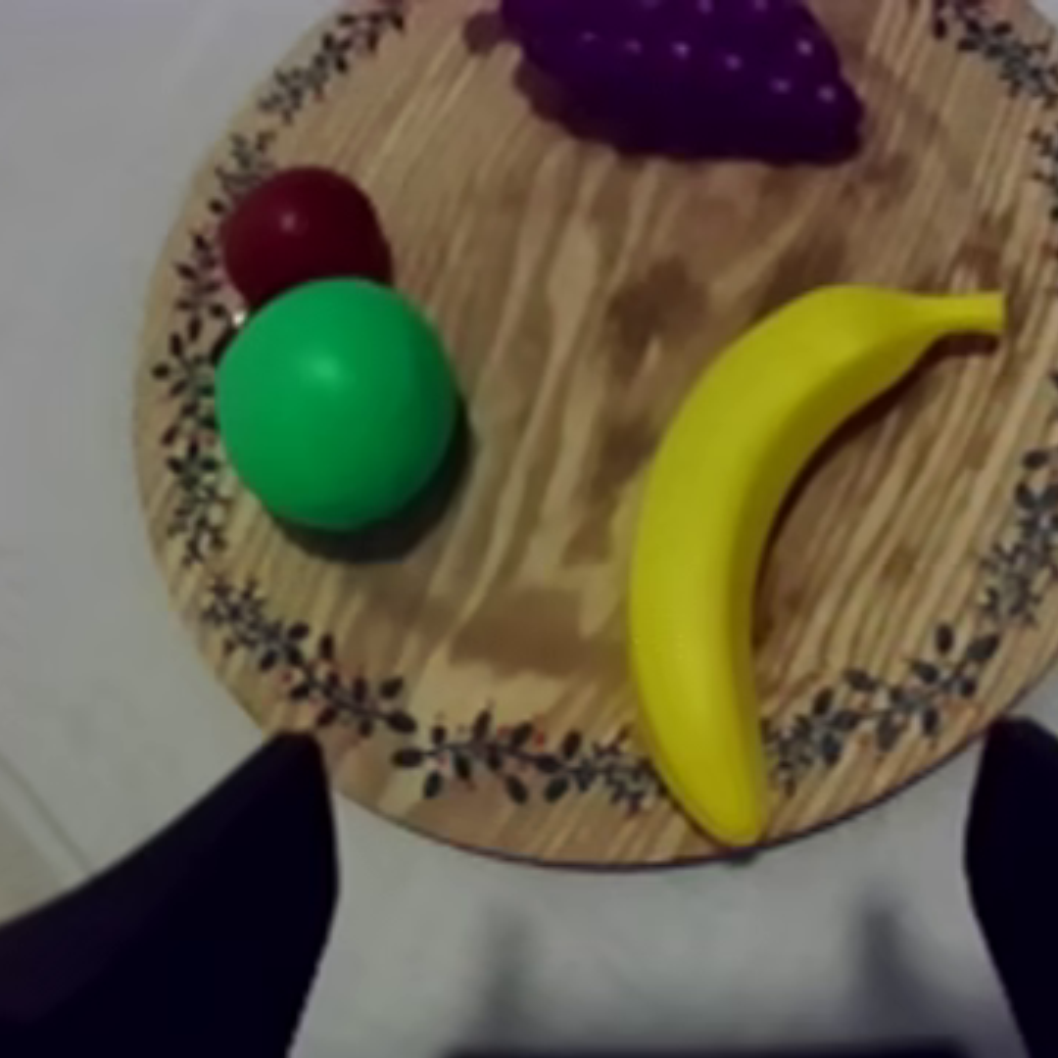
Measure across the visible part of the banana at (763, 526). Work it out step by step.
True size ≈ 14.0 cm
Edge pixels: (653, 759), (878, 286)
Apparent size = √((878 − 653)² + (759 − 286)²) = 524 px
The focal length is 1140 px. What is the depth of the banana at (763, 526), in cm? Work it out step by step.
Depth = focal length × true size ÷ apparent size = 1140 × 14.0 ÷ 524 = 30.5 cm
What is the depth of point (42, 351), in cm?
40.8
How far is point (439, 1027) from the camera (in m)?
0.305
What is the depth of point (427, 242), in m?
0.371
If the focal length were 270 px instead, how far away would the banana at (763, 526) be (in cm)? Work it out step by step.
Depth = focal length × true size ÷ apparent size = 270 × 14.0 ÷ 524 = 7.2 cm
